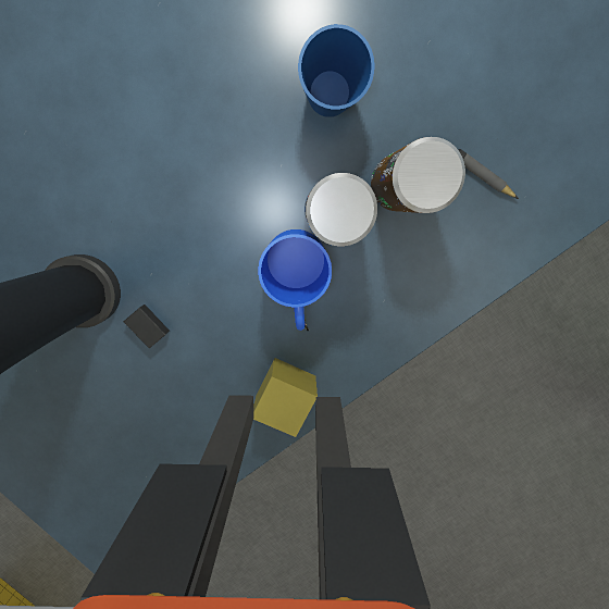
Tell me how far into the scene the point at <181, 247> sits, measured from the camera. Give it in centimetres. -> About 49.1 centimetres.
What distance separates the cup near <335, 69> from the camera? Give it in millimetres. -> About 436 millimetres.
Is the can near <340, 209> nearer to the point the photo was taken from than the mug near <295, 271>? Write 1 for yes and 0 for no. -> 1
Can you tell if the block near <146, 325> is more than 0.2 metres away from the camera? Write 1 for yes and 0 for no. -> 1
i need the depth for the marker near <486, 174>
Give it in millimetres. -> About 462 millimetres.
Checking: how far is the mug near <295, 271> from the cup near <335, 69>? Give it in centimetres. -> About 22.9 centimetres.
